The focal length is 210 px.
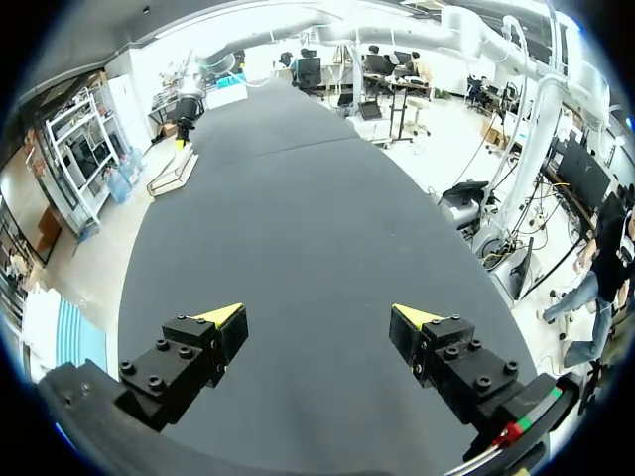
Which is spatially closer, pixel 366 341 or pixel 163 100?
pixel 366 341

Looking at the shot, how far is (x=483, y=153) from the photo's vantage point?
2.16 metres

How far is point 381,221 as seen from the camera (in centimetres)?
37.1

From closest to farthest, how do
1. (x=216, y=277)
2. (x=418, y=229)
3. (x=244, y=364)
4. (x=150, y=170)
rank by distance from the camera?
1. (x=244, y=364)
2. (x=216, y=277)
3. (x=418, y=229)
4. (x=150, y=170)

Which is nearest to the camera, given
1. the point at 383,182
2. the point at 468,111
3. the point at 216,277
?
the point at 216,277

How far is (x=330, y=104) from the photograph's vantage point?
3291 mm

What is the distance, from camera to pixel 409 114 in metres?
2.68

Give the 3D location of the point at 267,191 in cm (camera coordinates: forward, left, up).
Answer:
(45.2, 11.1, 9.8)

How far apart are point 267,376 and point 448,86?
6.84 m

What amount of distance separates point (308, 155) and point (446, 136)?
118.27 inches

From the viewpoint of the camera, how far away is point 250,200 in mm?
436

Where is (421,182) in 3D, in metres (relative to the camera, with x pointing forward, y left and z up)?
(1.718, -0.951, 0.486)

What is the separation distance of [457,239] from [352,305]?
0.24 m

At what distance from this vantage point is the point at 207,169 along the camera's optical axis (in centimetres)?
56.0

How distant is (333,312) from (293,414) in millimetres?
150

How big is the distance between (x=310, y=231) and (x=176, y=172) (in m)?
0.46

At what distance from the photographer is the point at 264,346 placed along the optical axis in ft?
0.80

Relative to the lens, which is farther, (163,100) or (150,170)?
(163,100)

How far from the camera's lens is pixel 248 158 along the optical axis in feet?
1.87

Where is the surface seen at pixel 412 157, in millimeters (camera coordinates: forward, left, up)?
(2008, -1032, 857)

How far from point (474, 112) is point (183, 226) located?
21.326 feet

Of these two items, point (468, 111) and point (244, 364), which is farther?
point (468, 111)

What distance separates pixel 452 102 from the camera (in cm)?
410.8
